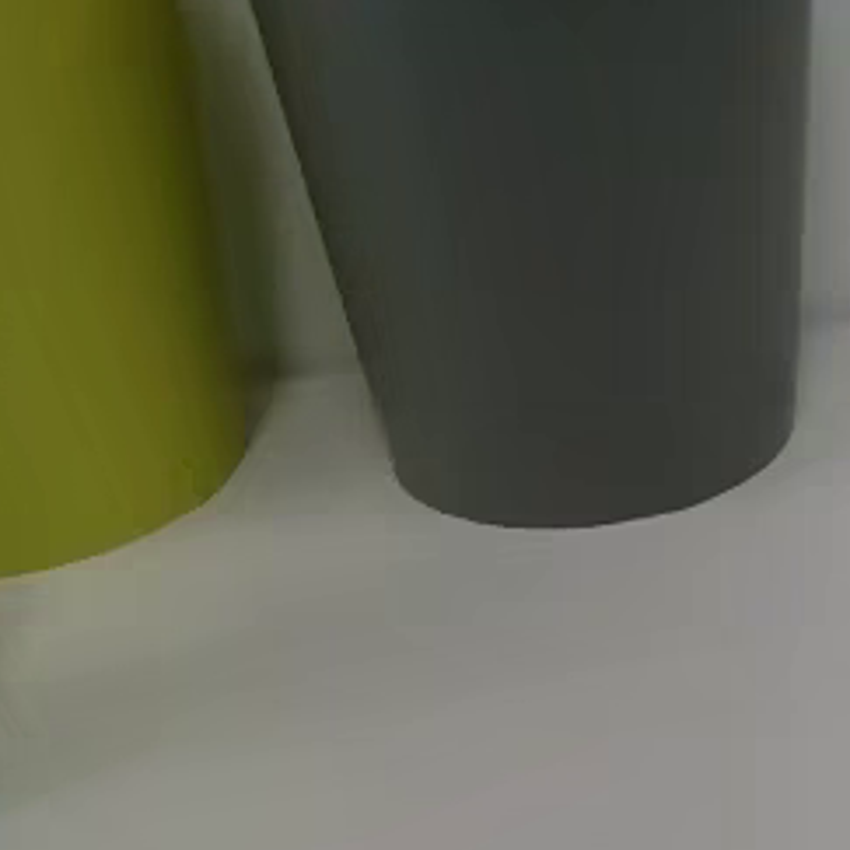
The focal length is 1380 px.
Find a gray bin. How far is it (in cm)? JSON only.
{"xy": [550, 131], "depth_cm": 40.2}
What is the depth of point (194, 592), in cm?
46.7
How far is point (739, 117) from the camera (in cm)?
42.1
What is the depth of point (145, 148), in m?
0.47
